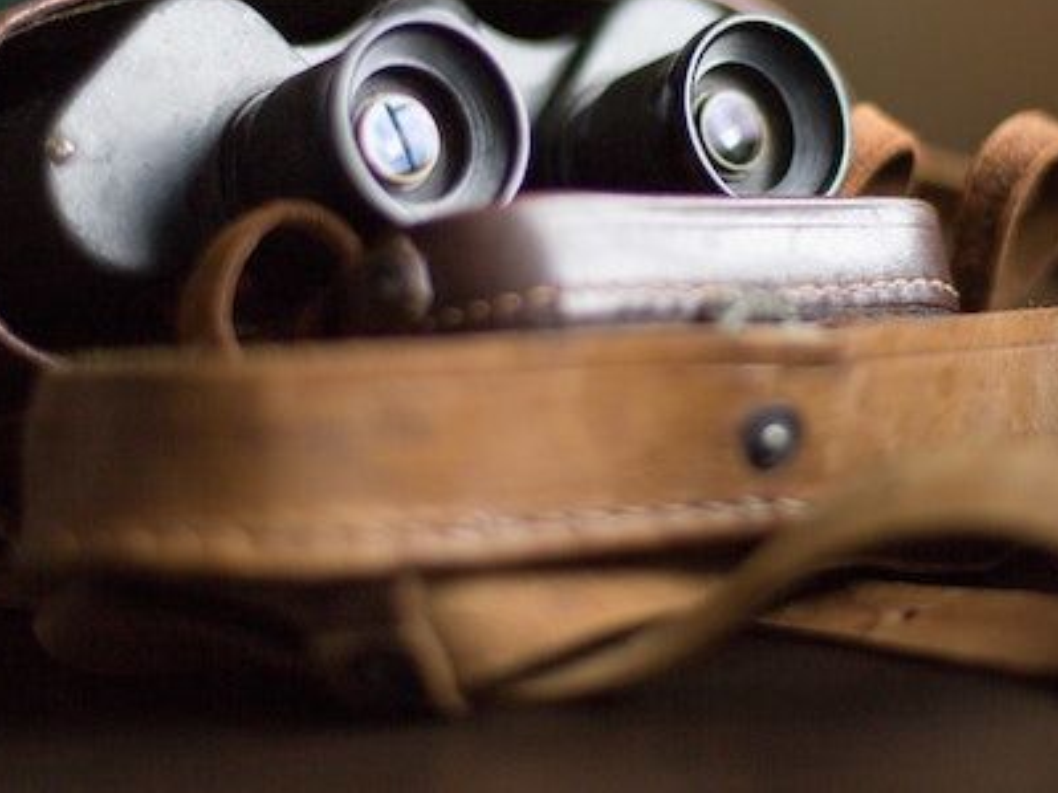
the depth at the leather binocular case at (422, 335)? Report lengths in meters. 0.532 meters.
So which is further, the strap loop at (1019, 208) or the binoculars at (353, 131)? The strap loop.
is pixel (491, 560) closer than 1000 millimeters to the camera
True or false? True.
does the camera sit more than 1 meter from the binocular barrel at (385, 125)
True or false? False.
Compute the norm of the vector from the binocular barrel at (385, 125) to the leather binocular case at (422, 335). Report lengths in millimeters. 51 millimeters.
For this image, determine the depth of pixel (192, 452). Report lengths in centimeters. 50.3 centimeters.
